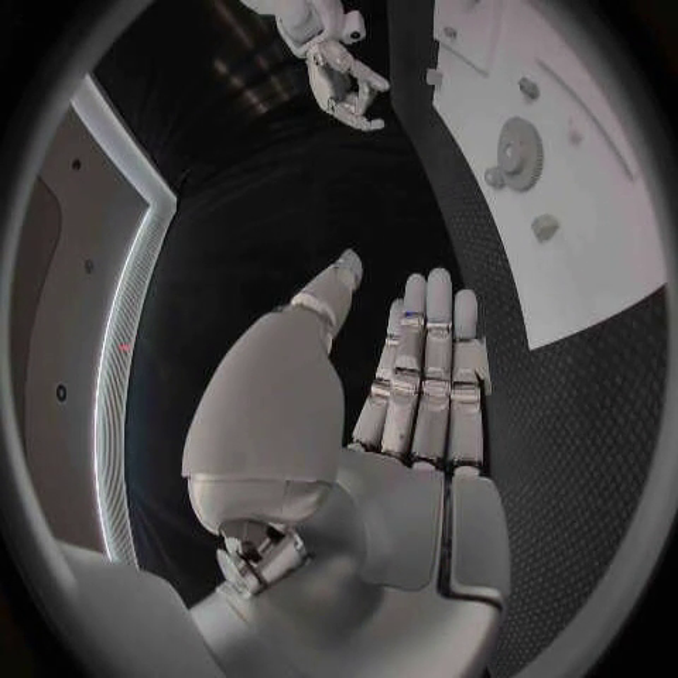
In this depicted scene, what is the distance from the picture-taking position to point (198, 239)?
3.081 ft

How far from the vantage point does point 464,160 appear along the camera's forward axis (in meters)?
0.211

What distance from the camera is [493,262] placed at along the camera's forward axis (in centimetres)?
20.1

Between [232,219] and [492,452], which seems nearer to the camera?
[492,452]

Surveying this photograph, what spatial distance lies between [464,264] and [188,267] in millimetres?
1296

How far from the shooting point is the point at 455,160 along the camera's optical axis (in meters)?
0.233

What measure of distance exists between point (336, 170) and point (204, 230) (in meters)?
0.863

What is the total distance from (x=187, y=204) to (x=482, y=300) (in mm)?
1877

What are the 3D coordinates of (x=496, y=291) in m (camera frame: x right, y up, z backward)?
(0.208, 0.050, -0.204)

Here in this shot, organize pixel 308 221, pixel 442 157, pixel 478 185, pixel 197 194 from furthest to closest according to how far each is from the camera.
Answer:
pixel 197 194 → pixel 308 221 → pixel 442 157 → pixel 478 185

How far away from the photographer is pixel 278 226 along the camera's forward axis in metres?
0.823

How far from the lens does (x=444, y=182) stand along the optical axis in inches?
11.59

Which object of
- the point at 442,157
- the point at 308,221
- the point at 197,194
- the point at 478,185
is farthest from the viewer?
the point at 197,194

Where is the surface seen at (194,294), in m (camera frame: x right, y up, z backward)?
(-0.779, 0.183, -0.821)

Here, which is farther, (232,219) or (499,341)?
(232,219)

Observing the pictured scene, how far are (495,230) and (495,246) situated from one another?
0.054 ft

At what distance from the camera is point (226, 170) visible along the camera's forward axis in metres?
1.076

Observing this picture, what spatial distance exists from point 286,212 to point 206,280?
0.494 meters

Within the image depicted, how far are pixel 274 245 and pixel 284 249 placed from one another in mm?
63

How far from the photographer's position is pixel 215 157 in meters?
1.039

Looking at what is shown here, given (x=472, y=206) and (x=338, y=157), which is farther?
(x=338, y=157)

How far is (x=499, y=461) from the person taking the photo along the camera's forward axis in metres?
0.197

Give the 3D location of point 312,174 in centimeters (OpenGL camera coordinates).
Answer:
(-15.4, 69.9, -87.3)
